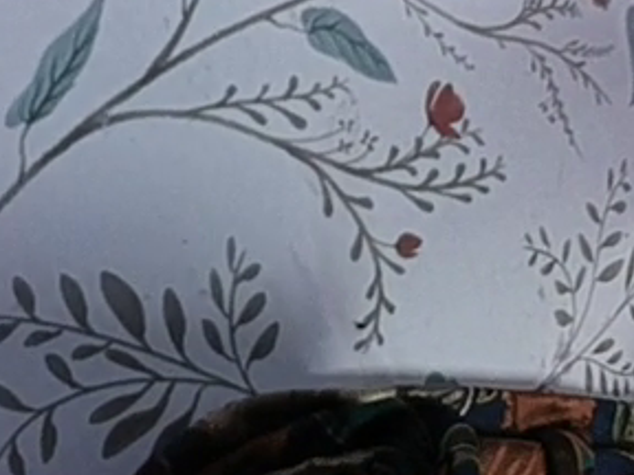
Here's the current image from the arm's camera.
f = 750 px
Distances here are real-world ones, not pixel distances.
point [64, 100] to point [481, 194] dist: 8.9cm
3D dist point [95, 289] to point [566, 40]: 13.3cm
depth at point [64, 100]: 10.8cm
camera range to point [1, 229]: 10.2cm
